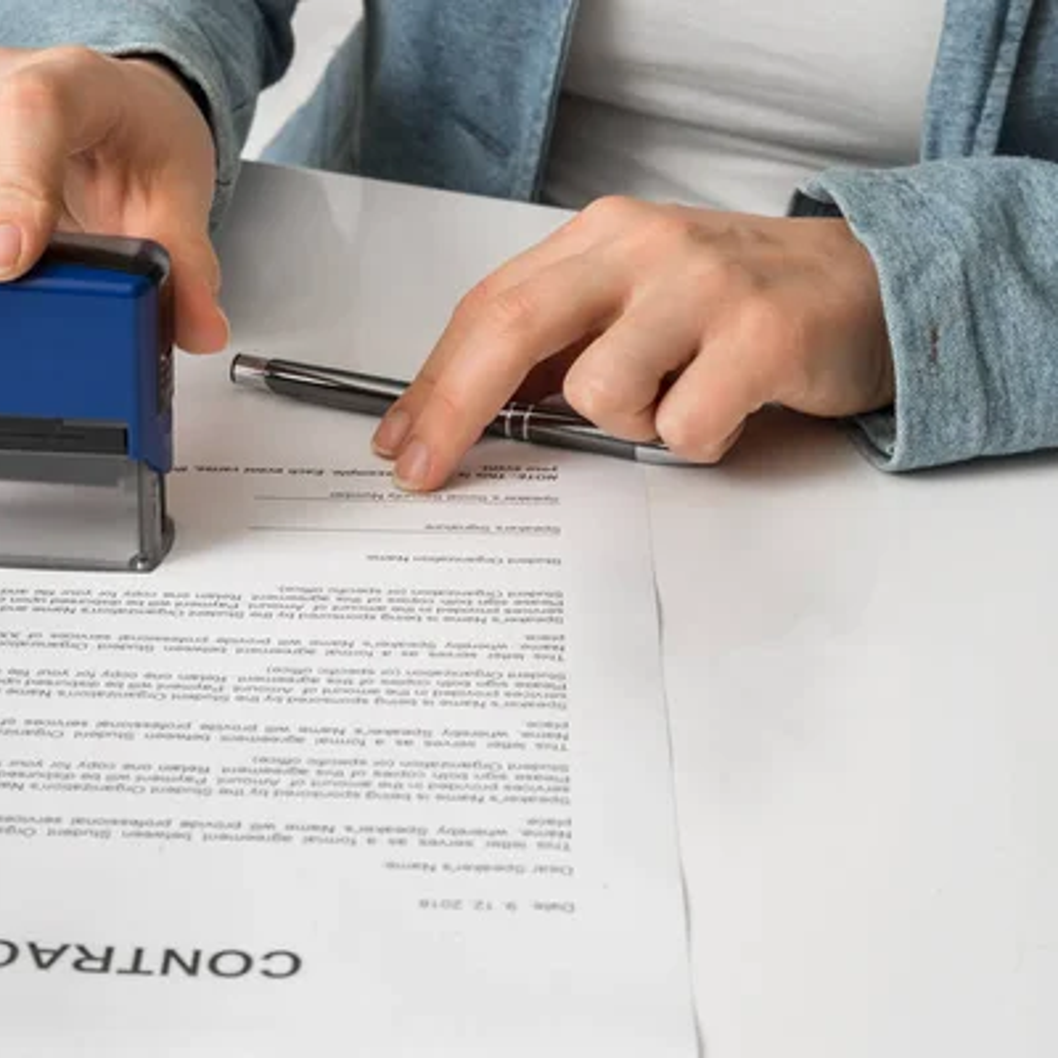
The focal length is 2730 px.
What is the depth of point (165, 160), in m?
0.787
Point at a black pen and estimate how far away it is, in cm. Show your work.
Position in the image: (390, 390)
Edge pixels: (231, 368), (696, 464)
Size in the image = sqrt((696 - 231)^2 + (464 - 368)^2) = 475 px
Actual size ≈ 13.4 cm
Depth = focal length * actual size / size in the image = 2730 * 13.4 / 475 = 77.0 cm
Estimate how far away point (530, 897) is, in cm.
59.6
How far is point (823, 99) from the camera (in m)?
0.957
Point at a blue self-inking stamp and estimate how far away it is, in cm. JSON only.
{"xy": [35, 403], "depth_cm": 67.0}
